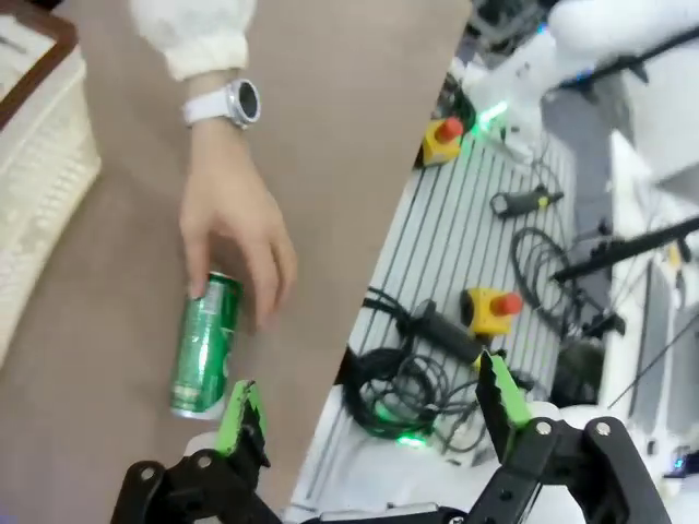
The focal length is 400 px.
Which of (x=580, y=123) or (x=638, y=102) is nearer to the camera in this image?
(x=580, y=123)

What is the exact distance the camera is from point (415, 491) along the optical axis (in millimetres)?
392

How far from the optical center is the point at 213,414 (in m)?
0.330

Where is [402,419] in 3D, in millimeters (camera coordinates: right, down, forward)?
(71, 210, 522)

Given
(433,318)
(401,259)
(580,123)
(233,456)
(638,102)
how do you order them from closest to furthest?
1. (233,456)
2. (433,318)
3. (401,259)
4. (580,123)
5. (638,102)

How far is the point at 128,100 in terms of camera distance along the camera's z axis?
0.399 metres

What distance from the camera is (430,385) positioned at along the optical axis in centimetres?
56.9

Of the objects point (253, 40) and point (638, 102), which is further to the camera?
point (638, 102)

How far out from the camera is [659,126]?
2.638m

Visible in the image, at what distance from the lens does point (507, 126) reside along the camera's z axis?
0.810 m

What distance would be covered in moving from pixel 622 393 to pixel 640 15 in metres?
0.741

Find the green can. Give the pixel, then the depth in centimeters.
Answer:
[208, 343], 33.3 centimeters

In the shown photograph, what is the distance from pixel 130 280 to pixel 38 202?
0.130 m

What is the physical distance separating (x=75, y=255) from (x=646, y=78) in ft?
12.964

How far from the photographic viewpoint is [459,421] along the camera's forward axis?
554mm

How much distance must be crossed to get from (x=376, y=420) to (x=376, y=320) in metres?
0.164

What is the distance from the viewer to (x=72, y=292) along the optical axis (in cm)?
33.2

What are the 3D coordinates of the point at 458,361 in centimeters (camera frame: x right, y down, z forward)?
(17.7, 15.4, 62.9)
